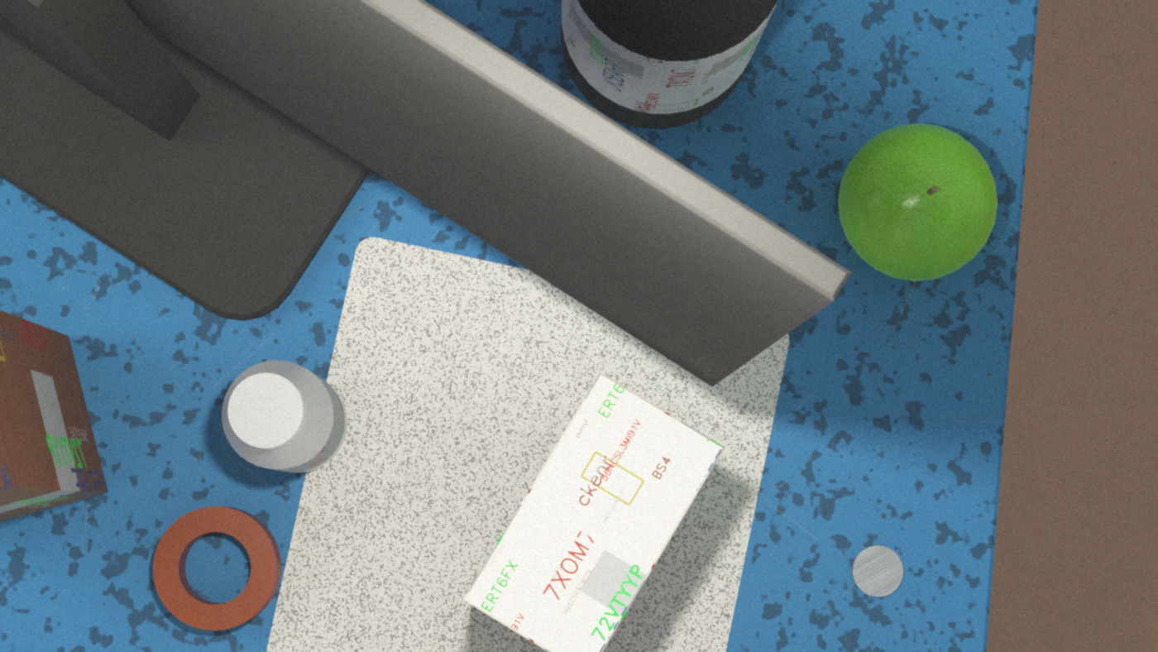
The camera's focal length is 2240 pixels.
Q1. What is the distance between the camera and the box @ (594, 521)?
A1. 85.4 cm

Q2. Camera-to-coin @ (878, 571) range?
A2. 101.3 cm

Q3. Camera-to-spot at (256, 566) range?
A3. 99.1 cm

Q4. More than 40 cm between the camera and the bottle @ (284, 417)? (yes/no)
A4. yes

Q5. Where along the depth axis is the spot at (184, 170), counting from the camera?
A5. 101.4 cm

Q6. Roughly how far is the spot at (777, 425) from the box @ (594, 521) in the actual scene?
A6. 18.8 cm

